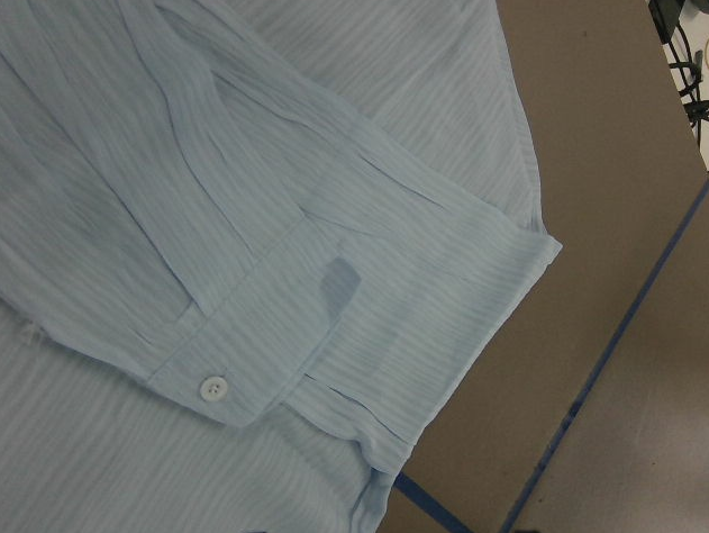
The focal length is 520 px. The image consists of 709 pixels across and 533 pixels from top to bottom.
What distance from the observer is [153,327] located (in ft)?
0.751

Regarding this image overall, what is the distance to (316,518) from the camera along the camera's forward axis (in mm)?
288

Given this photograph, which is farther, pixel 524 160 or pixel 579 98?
pixel 579 98

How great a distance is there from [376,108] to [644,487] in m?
0.453

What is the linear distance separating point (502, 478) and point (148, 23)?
0.359m

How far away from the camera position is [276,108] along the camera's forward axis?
0.254 meters

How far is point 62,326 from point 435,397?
204 mm

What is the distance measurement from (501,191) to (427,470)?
7.41 inches

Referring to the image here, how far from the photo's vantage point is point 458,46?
0.312m

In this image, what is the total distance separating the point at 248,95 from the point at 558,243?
0.761 ft

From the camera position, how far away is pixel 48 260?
0.205 meters

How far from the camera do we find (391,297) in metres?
0.303

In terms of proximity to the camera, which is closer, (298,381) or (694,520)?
(298,381)

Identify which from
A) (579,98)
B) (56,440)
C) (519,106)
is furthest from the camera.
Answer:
(579,98)

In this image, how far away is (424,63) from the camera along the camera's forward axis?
299mm

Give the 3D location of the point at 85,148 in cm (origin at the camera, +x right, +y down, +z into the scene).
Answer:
(-10.7, -4.7, 20.8)

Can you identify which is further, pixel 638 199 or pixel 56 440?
pixel 638 199

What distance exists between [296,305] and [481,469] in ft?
0.649

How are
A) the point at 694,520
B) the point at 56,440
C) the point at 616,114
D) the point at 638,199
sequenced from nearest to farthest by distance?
the point at 56,440
the point at 616,114
the point at 638,199
the point at 694,520

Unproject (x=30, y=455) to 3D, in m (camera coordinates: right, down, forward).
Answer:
(-0.132, 0.077, 0.211)

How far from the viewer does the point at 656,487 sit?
1.684 feet

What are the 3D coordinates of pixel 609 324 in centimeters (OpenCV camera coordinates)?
(21.3, 4.8, 43.6)

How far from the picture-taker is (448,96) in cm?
31.3
